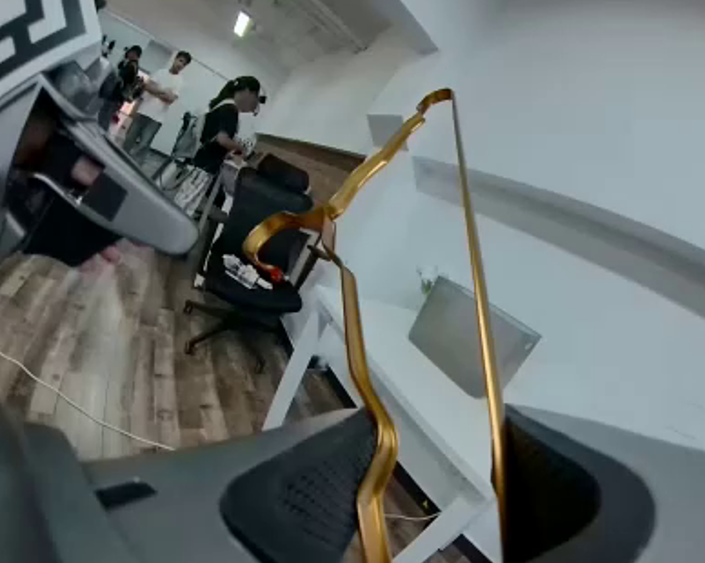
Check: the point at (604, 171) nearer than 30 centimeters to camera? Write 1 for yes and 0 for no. 0
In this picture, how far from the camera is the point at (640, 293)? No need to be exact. approximately 58 centimeters
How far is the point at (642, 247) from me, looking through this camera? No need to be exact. approximately 60 centimeters
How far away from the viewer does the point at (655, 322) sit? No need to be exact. approximately 53 centimeters
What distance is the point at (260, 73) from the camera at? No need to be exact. approximately 525 centimeters
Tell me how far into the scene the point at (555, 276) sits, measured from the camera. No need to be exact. approximately 84 centimeters
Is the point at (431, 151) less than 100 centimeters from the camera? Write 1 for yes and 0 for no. 0
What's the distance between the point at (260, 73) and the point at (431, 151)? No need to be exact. approximately 602 centimeters
